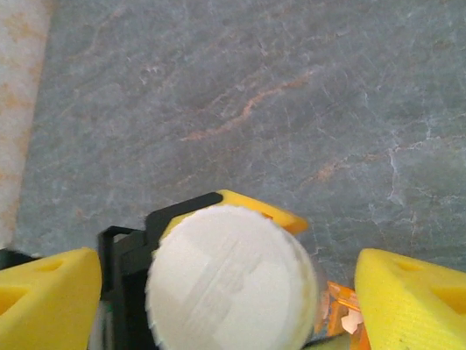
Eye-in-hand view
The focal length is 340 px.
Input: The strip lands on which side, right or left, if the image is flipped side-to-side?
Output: left
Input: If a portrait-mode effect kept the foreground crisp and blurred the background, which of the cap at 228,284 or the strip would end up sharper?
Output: the cap
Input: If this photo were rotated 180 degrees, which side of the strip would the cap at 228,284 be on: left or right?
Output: right
